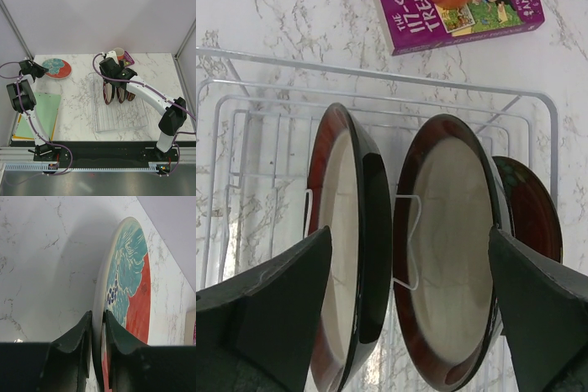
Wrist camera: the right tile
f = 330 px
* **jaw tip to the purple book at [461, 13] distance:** 32.3 centimeters.
